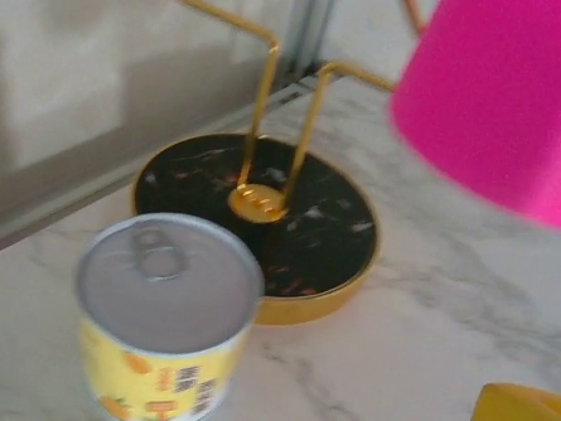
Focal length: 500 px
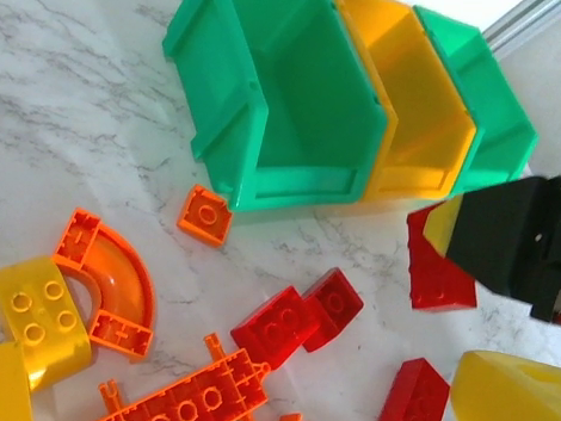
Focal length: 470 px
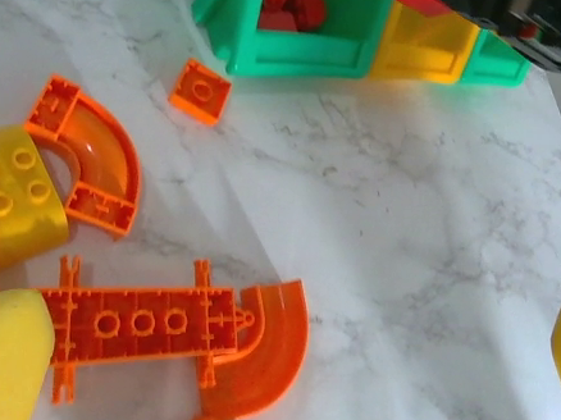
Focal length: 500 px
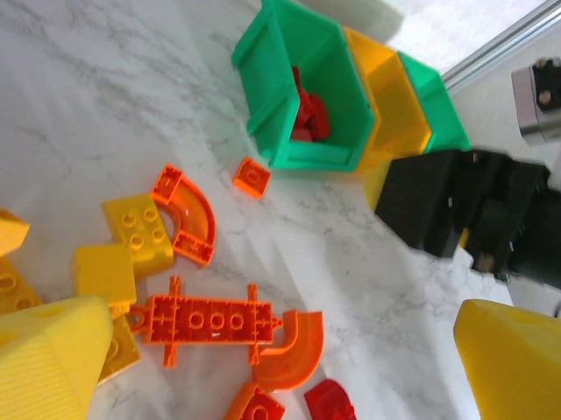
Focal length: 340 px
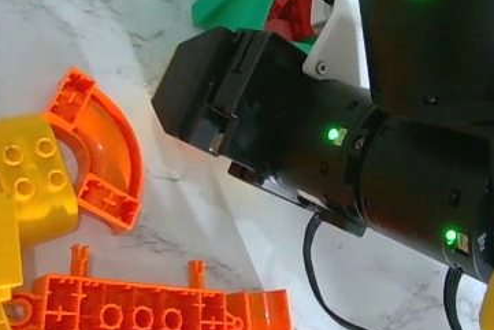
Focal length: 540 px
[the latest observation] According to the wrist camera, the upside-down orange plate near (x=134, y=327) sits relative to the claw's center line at 13cm down.
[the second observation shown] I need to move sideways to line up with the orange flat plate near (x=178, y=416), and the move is 2cm left.
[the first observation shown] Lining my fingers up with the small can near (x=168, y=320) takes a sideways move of 2cm left.
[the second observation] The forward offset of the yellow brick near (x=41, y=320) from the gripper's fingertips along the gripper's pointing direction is 10cm.
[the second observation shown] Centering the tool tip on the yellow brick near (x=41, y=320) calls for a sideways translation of 8cm left.
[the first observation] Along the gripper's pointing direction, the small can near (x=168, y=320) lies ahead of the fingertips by 8cm.
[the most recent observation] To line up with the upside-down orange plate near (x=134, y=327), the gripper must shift left.
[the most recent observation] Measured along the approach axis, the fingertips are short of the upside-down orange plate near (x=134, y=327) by 10cm.
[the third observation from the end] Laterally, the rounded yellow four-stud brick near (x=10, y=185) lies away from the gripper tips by 13cm left.
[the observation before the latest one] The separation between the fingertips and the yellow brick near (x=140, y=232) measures 18cm.
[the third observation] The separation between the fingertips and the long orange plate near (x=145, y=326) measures 16cm.
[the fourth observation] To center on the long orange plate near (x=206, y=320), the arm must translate left.
